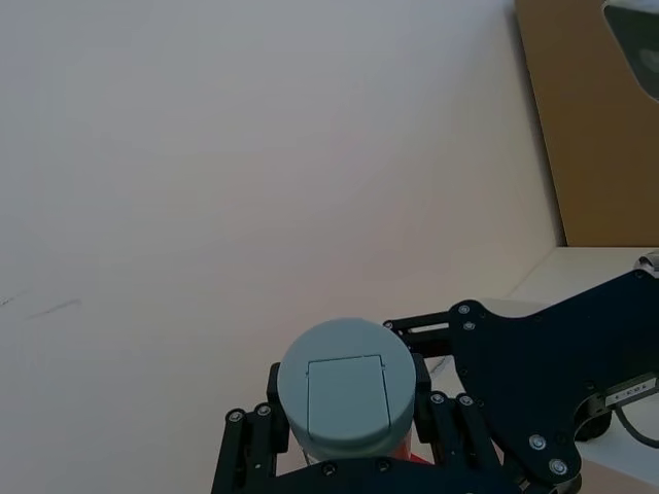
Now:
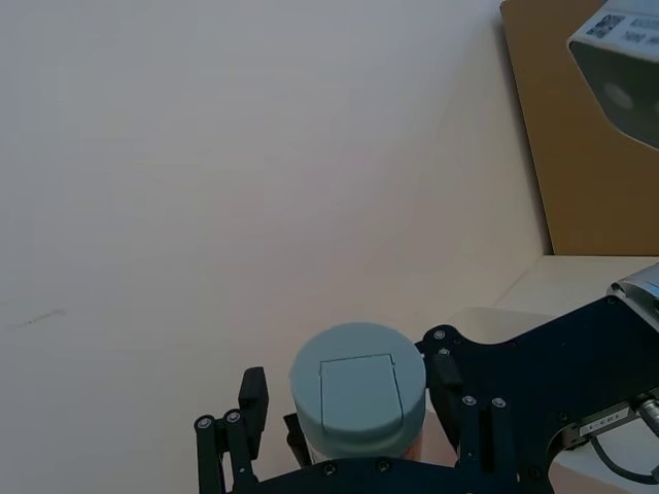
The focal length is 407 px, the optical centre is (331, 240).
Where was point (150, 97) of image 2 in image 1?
[159, 92]
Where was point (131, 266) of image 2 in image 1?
[142, 262]
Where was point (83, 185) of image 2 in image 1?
[94, 182]
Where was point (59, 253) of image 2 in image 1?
[71, 250]
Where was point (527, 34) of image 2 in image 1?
[539, 22]
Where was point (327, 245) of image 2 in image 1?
[338, 239]
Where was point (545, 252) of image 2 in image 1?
[558, 244]
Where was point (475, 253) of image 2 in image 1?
[486, 247]
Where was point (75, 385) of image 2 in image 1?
[89, 380]
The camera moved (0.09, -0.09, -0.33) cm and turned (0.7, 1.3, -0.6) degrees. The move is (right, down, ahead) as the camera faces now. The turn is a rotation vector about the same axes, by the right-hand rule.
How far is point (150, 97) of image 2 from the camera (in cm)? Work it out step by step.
In image 1: (159, 92)
Lens distortion: small
With the camera's turn undone = (159, 92) rotated by (-0.7, -1.3, 0.6) degrees = (150, 94)
Disparity in y = 94 − 97 = -3 px, too small to triangulate
Estimated depth ≈ 40.8 cm
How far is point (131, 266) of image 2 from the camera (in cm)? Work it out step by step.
In image 1: (142, 262)
Lens distortion: small
With the camera's turn undone = (142, 262) rotated by (-0.7, -1.3, 0.6) degrees = (130, 265)
Disparity in x = 130 − 131 = -1 px, too small to triangulate
Estimated depth ≈ 39.6 cm
